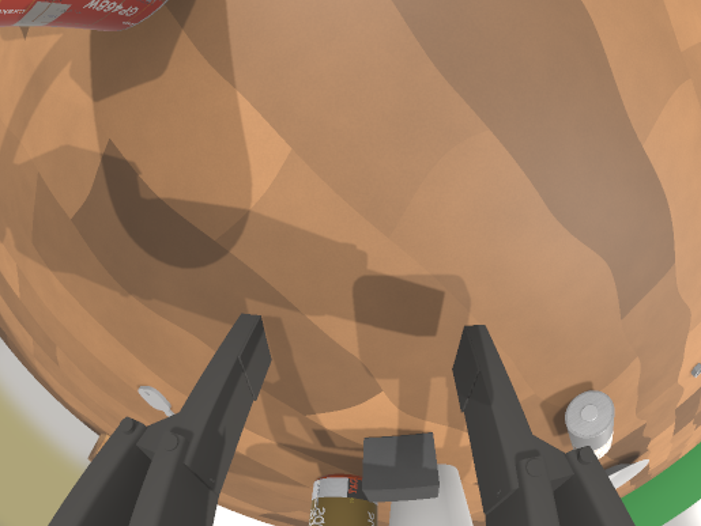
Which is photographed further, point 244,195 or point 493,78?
point 244,195

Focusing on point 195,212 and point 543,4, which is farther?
point 195,212

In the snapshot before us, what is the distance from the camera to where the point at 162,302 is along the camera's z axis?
12.5 centimetres

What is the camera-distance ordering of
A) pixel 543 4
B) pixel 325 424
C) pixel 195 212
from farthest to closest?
pixel 325 424, pixel 195 212, pixel 543 4

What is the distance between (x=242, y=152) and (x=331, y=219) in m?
0.04

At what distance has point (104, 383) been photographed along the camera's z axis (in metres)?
0.18

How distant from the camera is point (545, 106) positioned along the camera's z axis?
0.07m

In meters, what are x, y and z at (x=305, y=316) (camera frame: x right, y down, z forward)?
(-0.018, 0.021, 0.120)

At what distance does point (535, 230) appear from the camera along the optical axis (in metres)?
0.09

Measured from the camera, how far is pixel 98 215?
10.6cm

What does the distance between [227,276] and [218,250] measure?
11 millimetres

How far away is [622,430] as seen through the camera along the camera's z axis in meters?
0.17

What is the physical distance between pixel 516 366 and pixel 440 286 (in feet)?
0.22

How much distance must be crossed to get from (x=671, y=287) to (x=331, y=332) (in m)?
0.19

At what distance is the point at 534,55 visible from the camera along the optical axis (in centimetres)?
6.6

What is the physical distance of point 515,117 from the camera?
0.08m

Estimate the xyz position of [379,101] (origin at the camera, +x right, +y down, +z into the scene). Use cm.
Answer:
(0.8, -4.7, 8.0)
